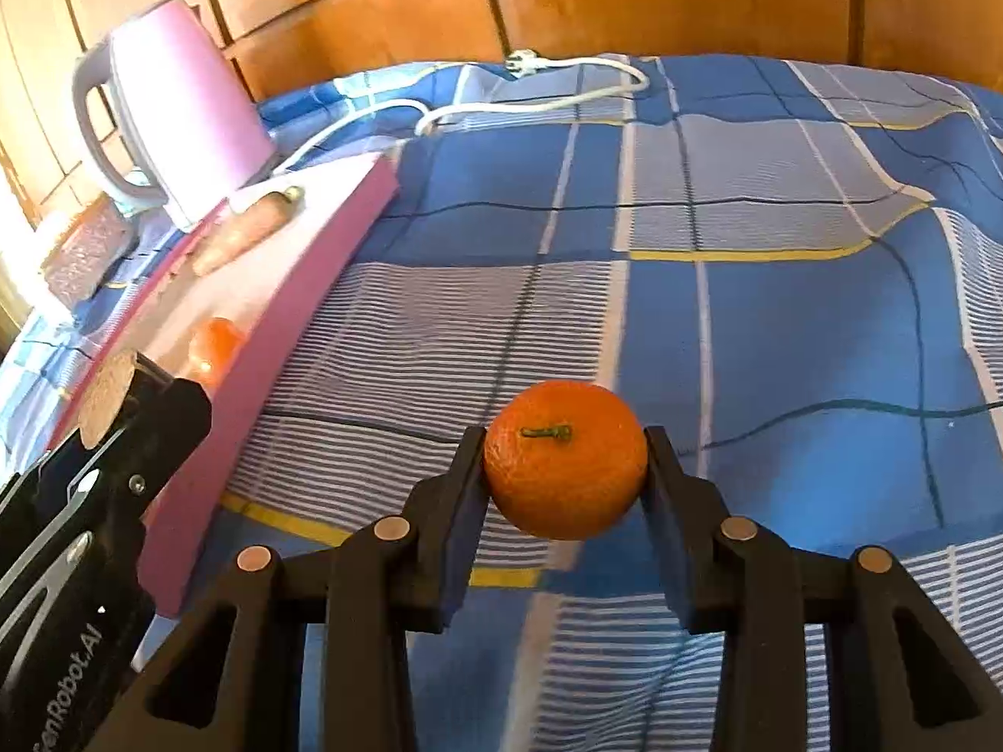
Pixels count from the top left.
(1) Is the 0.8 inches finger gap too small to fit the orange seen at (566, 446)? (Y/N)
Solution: Y
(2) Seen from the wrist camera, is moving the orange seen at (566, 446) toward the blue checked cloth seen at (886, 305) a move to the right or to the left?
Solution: right
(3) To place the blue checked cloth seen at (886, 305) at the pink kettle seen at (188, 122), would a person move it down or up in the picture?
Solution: up
